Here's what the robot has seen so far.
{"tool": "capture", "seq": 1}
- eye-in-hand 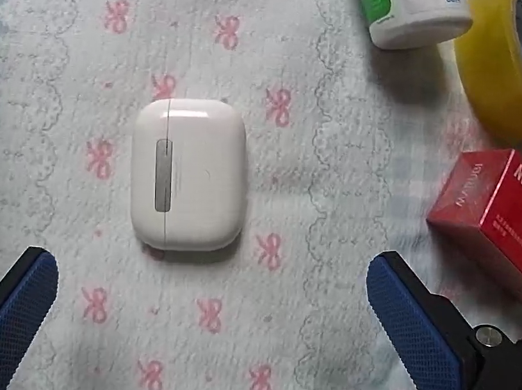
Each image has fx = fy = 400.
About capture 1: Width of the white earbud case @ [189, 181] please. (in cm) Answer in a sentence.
From the image, the width of the white earbud case @ [189, 181] is estimated at 4.3 cm.

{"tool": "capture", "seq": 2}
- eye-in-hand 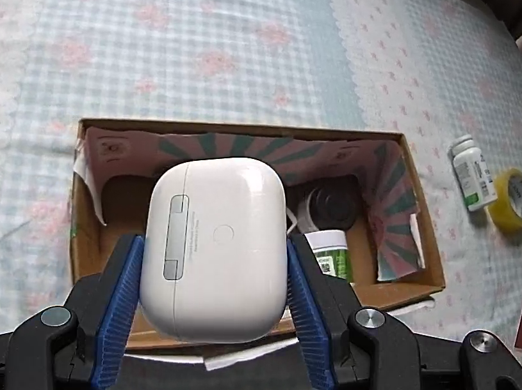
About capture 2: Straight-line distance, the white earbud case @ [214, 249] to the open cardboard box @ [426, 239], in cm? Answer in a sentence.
Measured in 3D, the distance from the white earbud case @ [214, 249] to the open cardboard box @ [426, 239] is 31.9 cm.

